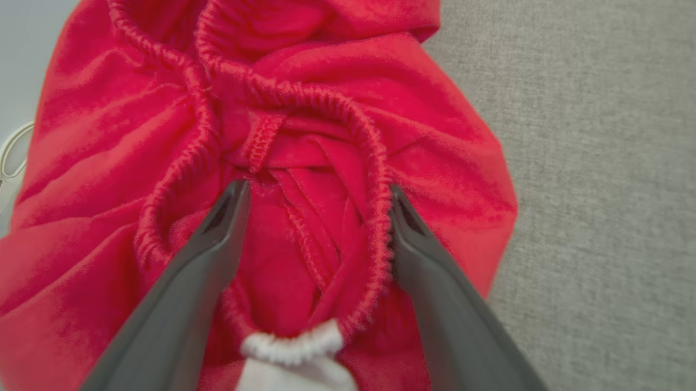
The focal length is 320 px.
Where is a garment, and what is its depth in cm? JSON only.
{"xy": [241, 69], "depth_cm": 9.2}
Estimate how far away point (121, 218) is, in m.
0.10
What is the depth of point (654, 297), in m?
0.09
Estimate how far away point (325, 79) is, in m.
0.10
